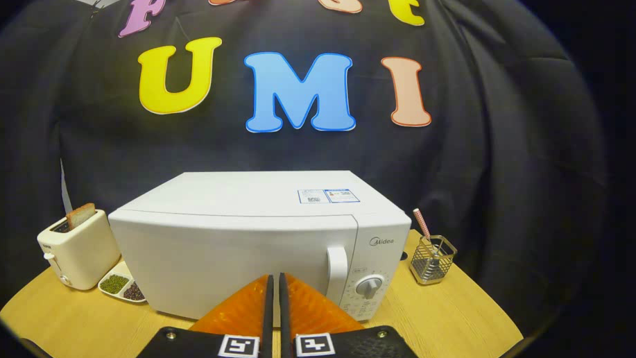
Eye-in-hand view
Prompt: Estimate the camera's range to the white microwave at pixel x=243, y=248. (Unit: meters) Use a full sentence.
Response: From where the picture was taken, the white microwave at pixel x=243, y=248 is about 0.230 m away.

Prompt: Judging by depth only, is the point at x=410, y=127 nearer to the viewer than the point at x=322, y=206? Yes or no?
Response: no

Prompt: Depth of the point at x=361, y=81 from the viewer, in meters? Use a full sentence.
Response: The estimated depth of the point at x=361, y=81 from the camera is 0.679 m.

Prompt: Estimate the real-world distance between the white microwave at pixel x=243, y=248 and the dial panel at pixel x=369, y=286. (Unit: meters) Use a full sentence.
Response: distance from the white microwave at pixel x=243, y=248 to the dial panel at pixel x=369, y=286 is roughly 0.178 m

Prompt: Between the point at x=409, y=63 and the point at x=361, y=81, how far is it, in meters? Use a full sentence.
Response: As the crow flies, the point at x=361, y=81 to the point at x=409, y=63 is 0.224 m.

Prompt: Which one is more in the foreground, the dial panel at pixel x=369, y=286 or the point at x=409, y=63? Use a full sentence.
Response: Out of the dial panel at pixel x=369, y=286 and the point at x=409, y=63, closest to the camera is the dial panel at pixel x=369, y=286.

